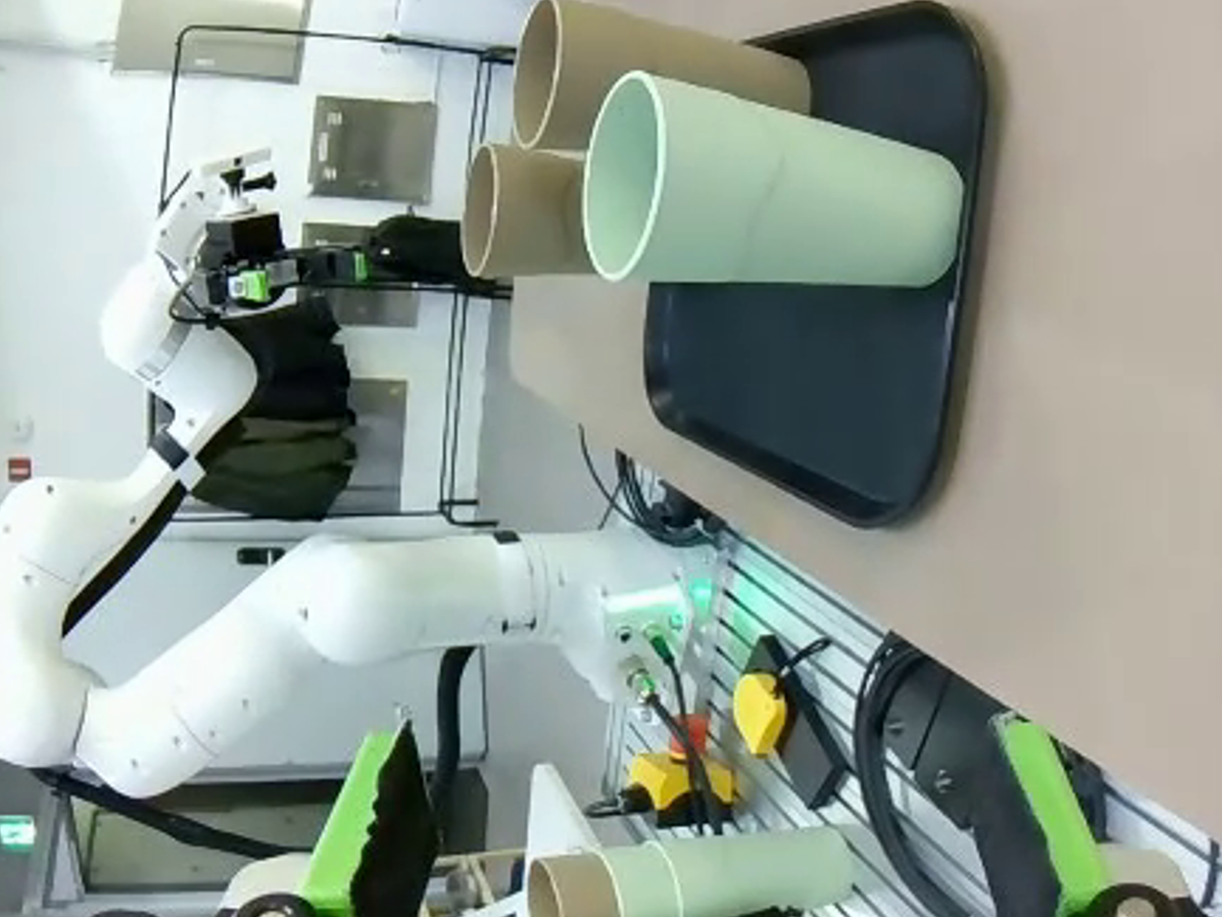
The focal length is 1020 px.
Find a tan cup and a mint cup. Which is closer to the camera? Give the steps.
Tan cup: pixel (579, 49), depth ≈ 49.0 cm
Mint cup: pixel (712, 184), depth ≈ 38.2 cm
Compare the depths: 38.2 < 49.0
Closer: mint cup
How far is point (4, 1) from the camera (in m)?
3.31
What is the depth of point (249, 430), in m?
3.83
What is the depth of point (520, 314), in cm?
110.5
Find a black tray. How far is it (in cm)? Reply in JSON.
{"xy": [819, 387], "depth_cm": 56.5}
